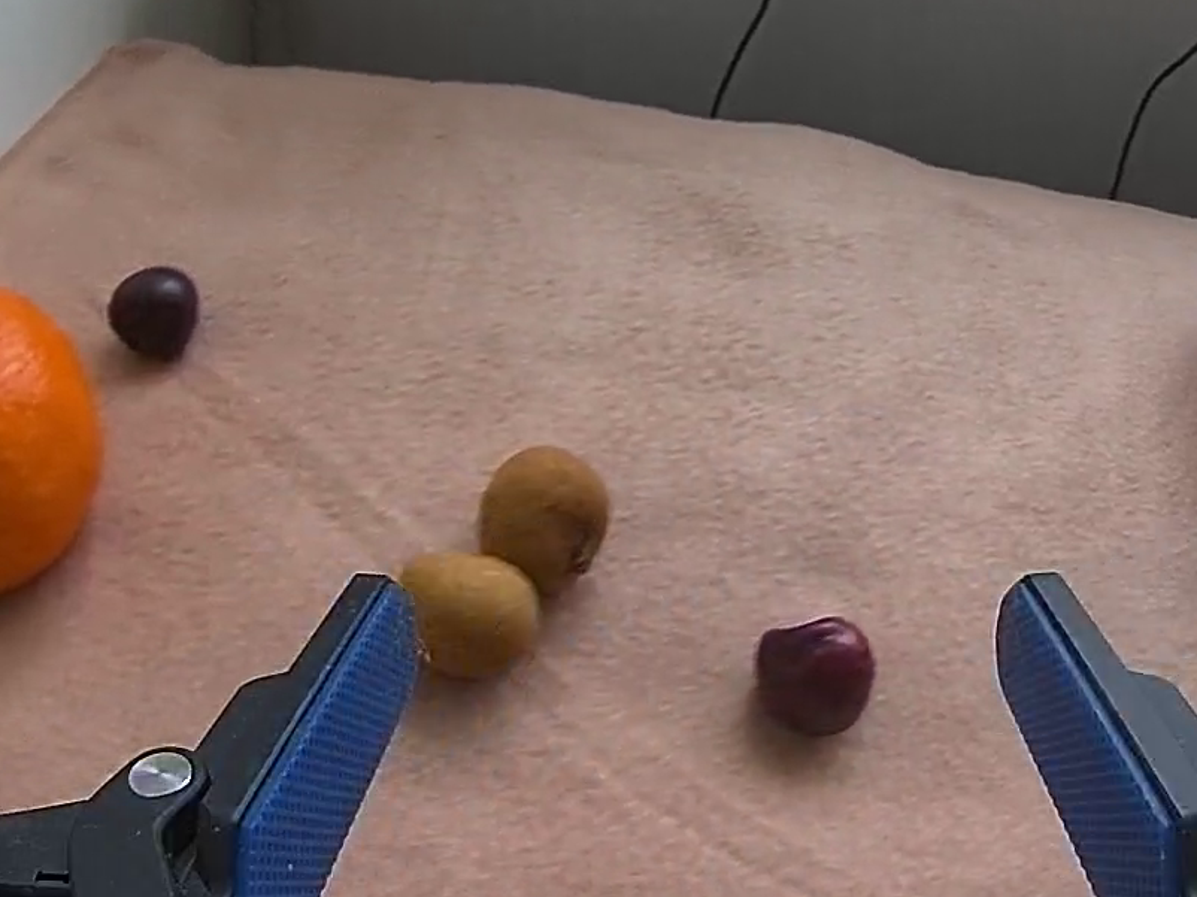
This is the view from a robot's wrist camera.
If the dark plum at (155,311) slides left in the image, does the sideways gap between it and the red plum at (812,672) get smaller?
no
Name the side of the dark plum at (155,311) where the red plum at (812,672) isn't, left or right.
left
